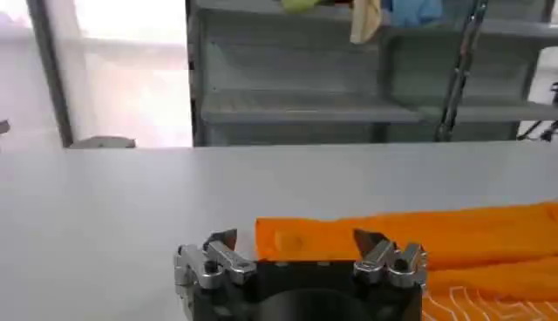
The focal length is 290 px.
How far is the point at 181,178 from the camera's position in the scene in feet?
1.282

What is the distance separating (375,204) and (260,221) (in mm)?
150

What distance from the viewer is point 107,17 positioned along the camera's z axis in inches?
51.86

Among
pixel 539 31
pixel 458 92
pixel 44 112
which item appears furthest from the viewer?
pixel 44 112

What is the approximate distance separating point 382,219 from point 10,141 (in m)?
1.879

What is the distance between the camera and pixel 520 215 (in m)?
0.340

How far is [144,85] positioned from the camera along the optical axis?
1446 mm

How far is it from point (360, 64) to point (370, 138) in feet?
1.295

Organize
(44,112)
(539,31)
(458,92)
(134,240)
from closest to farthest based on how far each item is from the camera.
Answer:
(134,240) → (458,92) → (539,31) → (44,112)

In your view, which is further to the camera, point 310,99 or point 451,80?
point 310,99

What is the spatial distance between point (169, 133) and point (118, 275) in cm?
142.4

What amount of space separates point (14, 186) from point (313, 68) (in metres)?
1.252

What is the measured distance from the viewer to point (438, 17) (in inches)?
40.19

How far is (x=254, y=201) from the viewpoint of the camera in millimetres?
348

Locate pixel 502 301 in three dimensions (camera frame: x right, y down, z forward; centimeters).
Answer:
(17.6, 10.8, 22.5)

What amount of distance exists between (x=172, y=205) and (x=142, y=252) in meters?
0.080

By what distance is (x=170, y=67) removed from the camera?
4.684ft

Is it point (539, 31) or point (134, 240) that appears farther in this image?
point (539, 31)

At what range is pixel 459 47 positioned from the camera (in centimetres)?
103.3

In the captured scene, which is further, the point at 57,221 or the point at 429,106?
the point at 429,106

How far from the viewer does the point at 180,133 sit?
5.121 ft

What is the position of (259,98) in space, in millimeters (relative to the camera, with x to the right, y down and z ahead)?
(-88, -283, 1236)

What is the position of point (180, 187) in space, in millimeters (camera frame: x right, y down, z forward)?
(-127, 29, 370)
